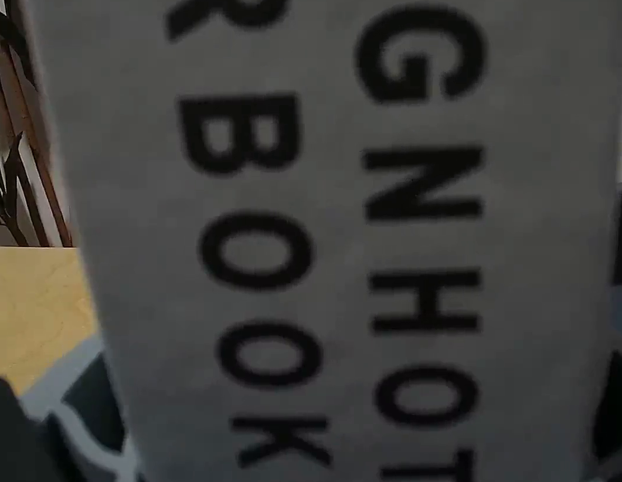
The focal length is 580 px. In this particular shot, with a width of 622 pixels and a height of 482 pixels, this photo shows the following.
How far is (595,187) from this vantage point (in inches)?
2.02

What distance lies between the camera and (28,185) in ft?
4.669

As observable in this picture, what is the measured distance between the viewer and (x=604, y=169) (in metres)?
0.051

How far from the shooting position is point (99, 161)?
0.188 feet
